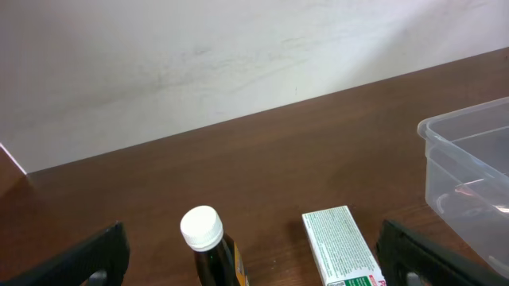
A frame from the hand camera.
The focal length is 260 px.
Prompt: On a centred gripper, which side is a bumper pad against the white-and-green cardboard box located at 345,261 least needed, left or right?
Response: Left.

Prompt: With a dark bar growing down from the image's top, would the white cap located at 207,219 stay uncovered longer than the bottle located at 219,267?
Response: No.

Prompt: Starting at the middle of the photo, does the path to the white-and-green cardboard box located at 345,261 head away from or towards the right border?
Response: Towards.

